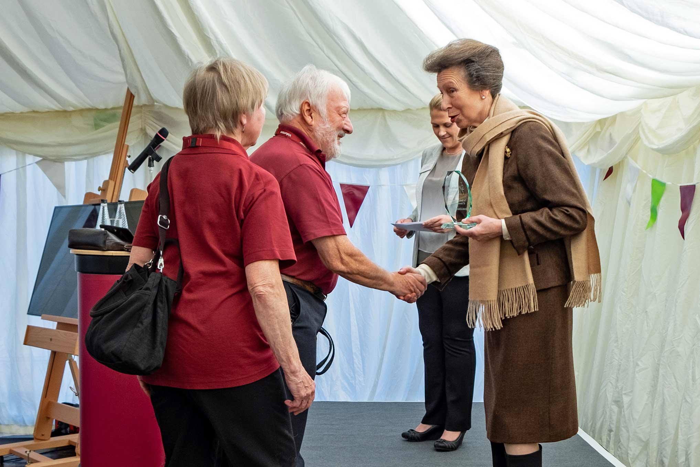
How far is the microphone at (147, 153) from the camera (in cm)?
321.5
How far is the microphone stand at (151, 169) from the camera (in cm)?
322.5
